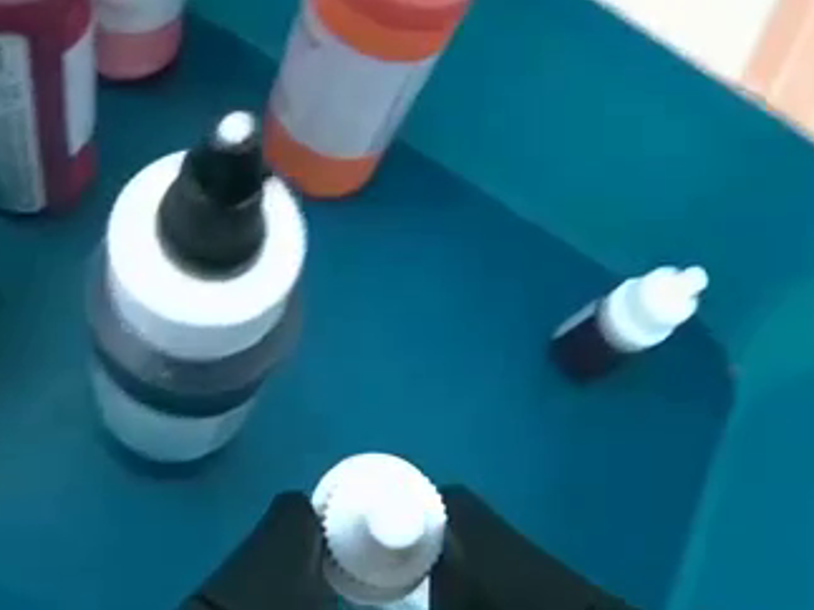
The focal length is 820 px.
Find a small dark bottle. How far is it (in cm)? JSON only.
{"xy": [623, 323], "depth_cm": 21.2}
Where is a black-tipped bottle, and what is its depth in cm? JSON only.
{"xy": [192, 306], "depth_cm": 12.2}
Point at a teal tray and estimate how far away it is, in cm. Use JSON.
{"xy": [724, 480], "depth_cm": 24.0}
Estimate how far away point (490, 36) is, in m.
0.21
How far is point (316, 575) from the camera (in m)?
0.08
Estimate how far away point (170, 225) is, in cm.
11.7
